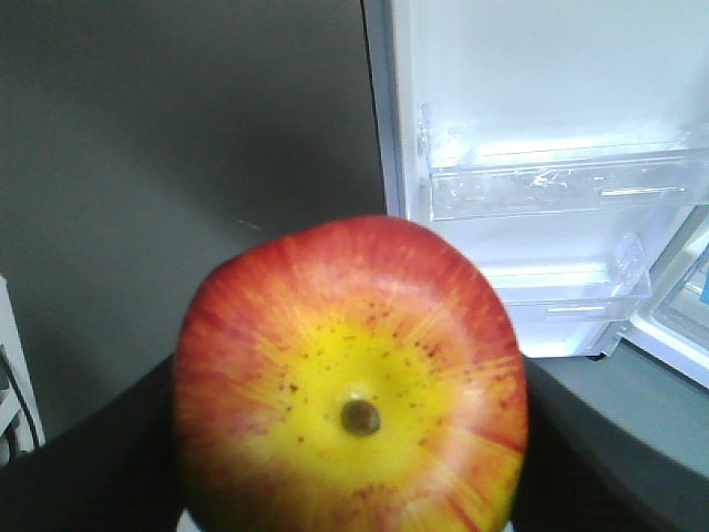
Operator: Checking: how far is the spot at <133, 458> from my camera right now? In centimeters, please. Reply in plain English.
Robot: The range from the camera to the spot at <133, 458> is 7.4 centimeters.
Operator: If you stretched a string from the spot at <248, 262> straight to the apple at <348, 399>, how long would it be? In centimeters, please. Reply in plain English.
Robot: distance from the spot at <248, 262> to the apple at <348, 399> is roughly 3.0 centimeters
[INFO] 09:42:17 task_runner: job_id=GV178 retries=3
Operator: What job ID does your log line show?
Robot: The log line shows job ID GV178.
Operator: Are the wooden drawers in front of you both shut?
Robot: The drawers aren't wooden; they look like clear plastic.
Operator: 72 centimeters: is the spot at <454, 128> farther than that from the camera? Return a boolean.
Robot: false
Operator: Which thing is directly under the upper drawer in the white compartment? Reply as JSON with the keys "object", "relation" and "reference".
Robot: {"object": "lower drawer", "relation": "under", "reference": "upper drawer"}
Operator: What is the depth value of the apple at <348, 399>? In centimeters, please. Reply in plain English.
Robot: Relative to the camera, the apple at <348, 399> sits at a depth of 8.8 centimeters.
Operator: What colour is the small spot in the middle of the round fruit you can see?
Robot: The small spot in the middle of the fruit is brown.
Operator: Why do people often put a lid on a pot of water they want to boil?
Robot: A lid keeps the heat in, so the water boils sooner.
